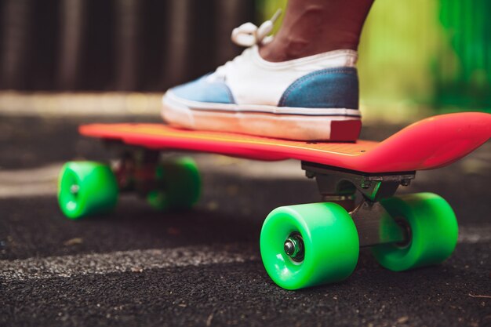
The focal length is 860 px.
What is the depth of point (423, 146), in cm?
58.7
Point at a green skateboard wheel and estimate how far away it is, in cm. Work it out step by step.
Pixel: (309, 245)
Edge pixels: (260, 251), (358, 239)
Size in pixels = √((358 − 260)² + (251 − 239)²) = 99 px
True size ≈ 7.0 cm
Distance = focal length × true size ÷ size in pixels = 860 × 7.0 ÷ 99 = 60.8 cm
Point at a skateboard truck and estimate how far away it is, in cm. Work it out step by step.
Pixel: (369, 204)
Edge pixels: (302, 161), (409, 235)
Size in pixels = √((409 − 302)² + (235 − 161)²) = 130 px
True size ≈ 9.9 cm
Distance = focal length × true size ÷ size in pixels = 860 × 9.9 ÷ 130 = 65.5 cm
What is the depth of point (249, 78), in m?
0.734
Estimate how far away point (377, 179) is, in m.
0.615
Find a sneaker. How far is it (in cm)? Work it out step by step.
Pixel: (272, 98)
Edge pixels: (162, 103), (357, 95)
Size in pixels = √((357 − 162)² + (103 − 95)²) = 195 px
True size ≈ 16.2 cm
Distance = focal length × true size ÷ size in pixels = 860 × 16.2 ÷ 195 = 71.4 cm
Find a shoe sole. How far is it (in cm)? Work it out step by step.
Pixel: (263, 120)
Edge pixels: (161, 112), (361, 128)
Size in pixels = √((361 − 161)² + (128 − 112)²) = 201 px
True size ≈ 16.7 cm
Distance = focal length × true size ÷ size in pixels = 860 × 16.7 ÷ 201 = 71.5 cm
